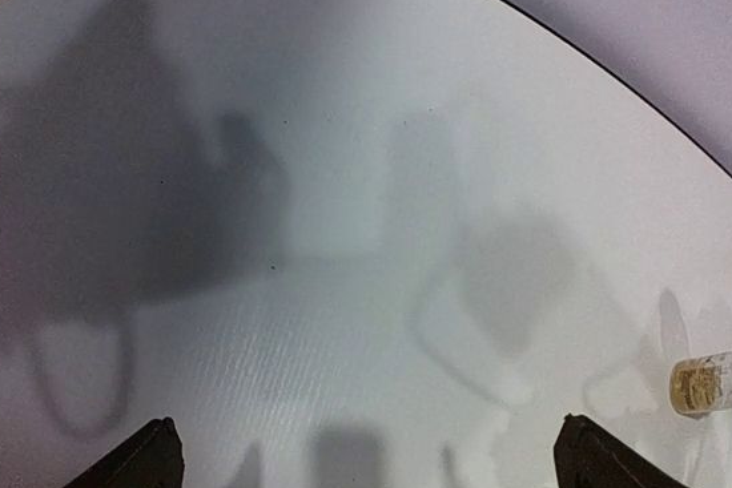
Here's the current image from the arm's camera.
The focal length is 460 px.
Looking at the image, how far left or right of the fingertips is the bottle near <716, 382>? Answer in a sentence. Compared with the fingertips, the bottle near <716, 382> sits off to the side by 29.3 cm right.
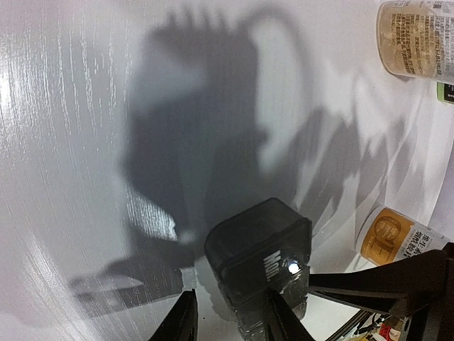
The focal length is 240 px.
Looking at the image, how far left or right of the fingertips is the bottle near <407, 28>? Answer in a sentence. Compared with the fingertips, the bottle near <407, 28> sits off to the side by 9.4 cm right.
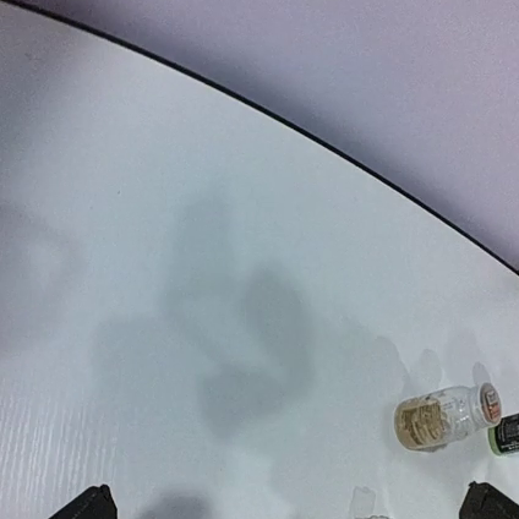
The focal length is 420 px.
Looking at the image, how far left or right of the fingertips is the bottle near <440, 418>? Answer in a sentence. Compared with the fingertips, the bottle near <440, 418> sits off to the side by 14.1 cm right.
